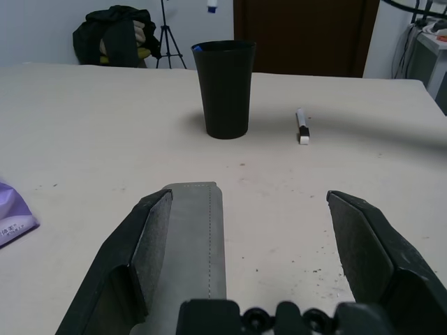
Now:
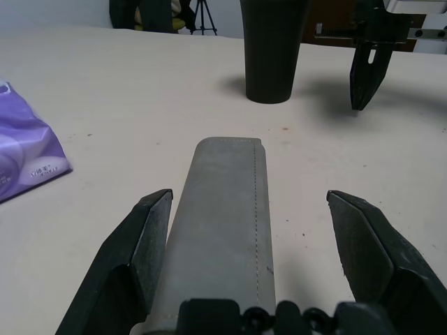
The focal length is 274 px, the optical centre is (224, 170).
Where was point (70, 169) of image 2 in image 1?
[37, 225]
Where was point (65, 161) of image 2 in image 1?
[31, 218]
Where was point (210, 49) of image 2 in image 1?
[173, 84]
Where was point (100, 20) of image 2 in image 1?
[66, 54]
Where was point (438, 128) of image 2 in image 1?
[375, 153]
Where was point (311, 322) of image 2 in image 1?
on the gripper
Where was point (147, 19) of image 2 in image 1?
[112, 51]
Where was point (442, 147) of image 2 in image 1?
[378, 172]
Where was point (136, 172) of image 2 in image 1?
[103, 221]
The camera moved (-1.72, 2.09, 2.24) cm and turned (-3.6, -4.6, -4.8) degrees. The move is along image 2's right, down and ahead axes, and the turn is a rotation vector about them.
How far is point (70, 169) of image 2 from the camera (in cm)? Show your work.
Match in image 1: (37, 225)
Lens distortion: small
Corrected for the turn = (37, 225) rotated by (3.6, 4.6, 4.8) degrees = (66, 191)
Disparity in y = 191 - 169 = 22 px
Pixels from centre = 191 - 170 = 21 px
Depth = (focal length * move down - pixels from centre * move ahead) / disparity = (274 * 2.09 - 21 * 2.24) / 22 = (572.66 - 47.04) / 22 = 525.62 / 22 = 23.9 cm
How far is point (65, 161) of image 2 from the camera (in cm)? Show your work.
Match in image 1: (31, 218)
Lens distortion: small
Corrected for the turn = (31, 218) rotated by (3.6, 4.6, 4.8) degrees = (61, 184)
Disparity in y = 184 - 161 = 23 px
Pixels from centre = 184 - 170 = 14 px
Depth = (focal length * move down - pixels from centre * move ahead) / disparity = (274 * 2.09 - 14 * 2.24) / 23 = (572.66 - 31.36) / 23 = 541.3 / 23 = 23.5 cm
